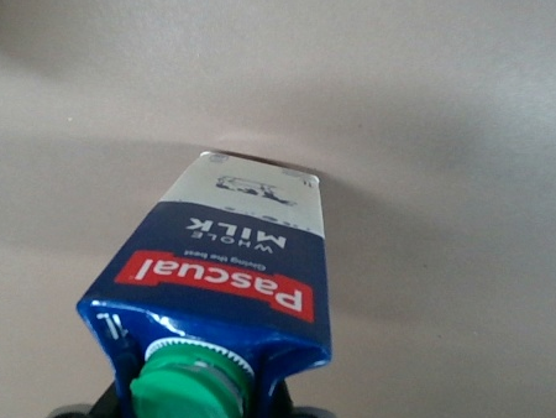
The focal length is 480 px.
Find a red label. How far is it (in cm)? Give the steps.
Position in the image: (150, 267)
Edges: (124, 263), (312, 302)
Apparent size = √((312 - 124)² + (302 - 263)²) = 192 px
Actual size ≈ 5.6 cm
Depth = focal length · actual size / apparent size = 480 · 5.6 / 192 = 14.0 cm
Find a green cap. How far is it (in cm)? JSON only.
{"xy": [192, 388], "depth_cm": 11.4}
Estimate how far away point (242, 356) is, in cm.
12.1
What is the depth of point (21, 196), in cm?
34.2
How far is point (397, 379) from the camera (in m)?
0.369
